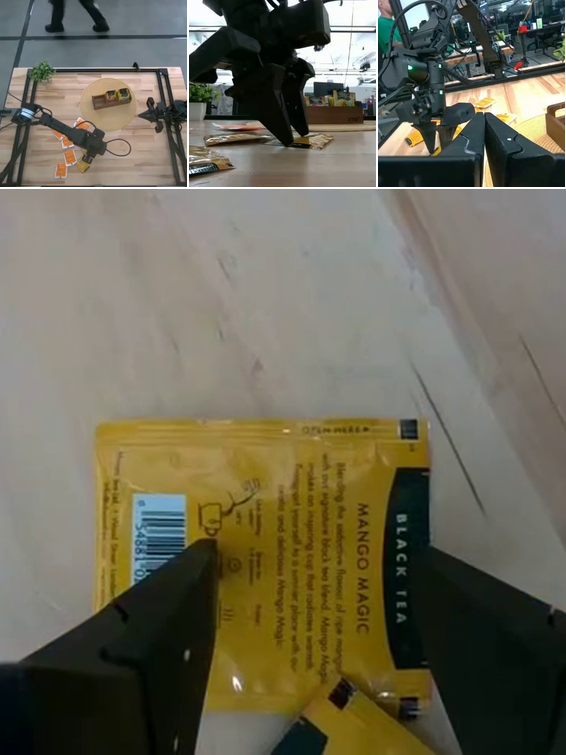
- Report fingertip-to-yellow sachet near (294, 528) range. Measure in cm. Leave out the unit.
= 1.0
